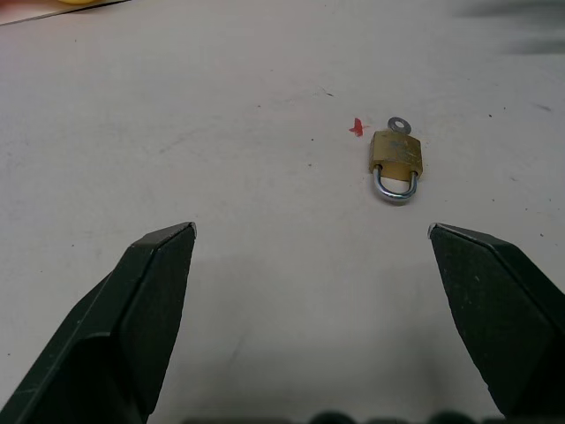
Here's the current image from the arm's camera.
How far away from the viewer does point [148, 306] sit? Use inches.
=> 3
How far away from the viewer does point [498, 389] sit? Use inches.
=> 3
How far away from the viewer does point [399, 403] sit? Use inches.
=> 4
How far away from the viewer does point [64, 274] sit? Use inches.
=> 5
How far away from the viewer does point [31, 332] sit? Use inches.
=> 4
